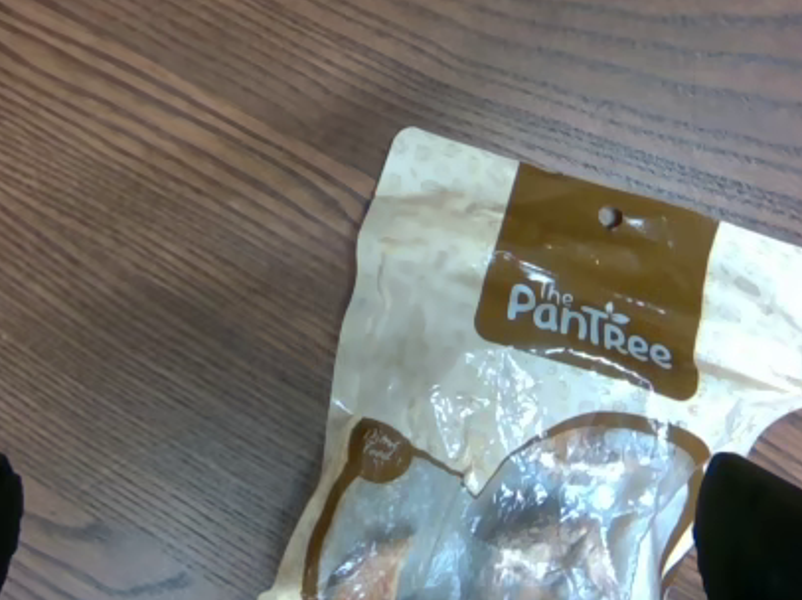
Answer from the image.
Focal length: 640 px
### Along the tool's pointing axis, how far past the tip is the bag seen at (581, 399)?
Looks like 8.7 centimetres.

### Exercise: find the lateral displacement from the fingertips to the bag seen at (581, 399).
Should be 7.2 centimetres right.

